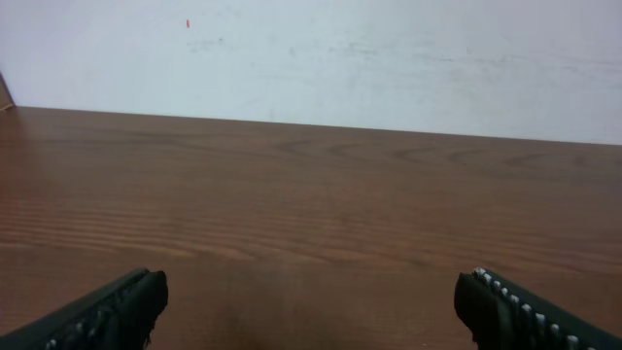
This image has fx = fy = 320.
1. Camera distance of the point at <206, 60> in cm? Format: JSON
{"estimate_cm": 53.8}
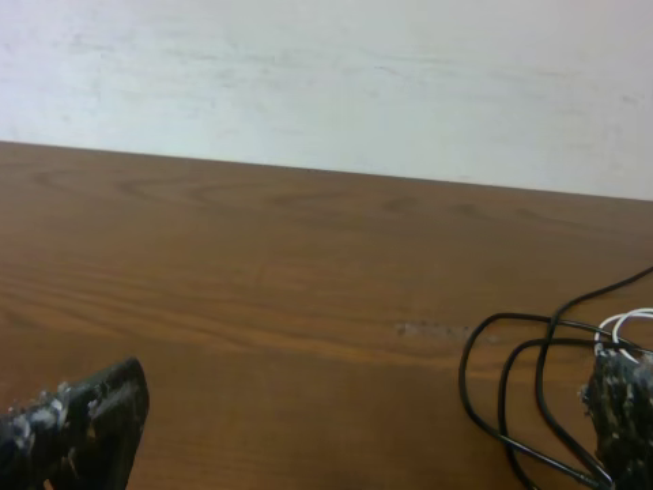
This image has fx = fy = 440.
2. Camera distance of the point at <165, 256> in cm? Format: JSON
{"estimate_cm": 43.2}
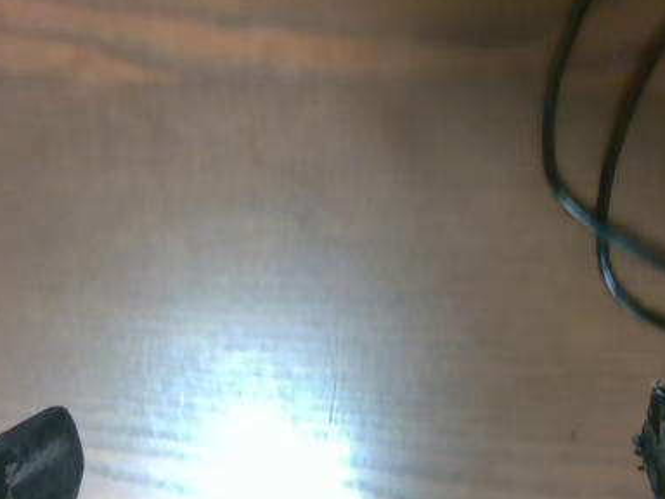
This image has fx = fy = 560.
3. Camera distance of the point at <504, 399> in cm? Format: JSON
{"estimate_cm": 22.8}
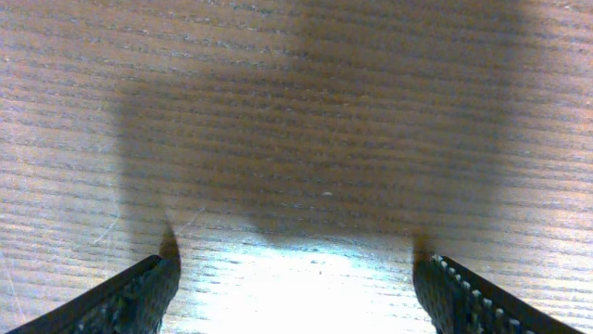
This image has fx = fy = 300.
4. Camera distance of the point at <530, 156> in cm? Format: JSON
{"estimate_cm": 8.8}
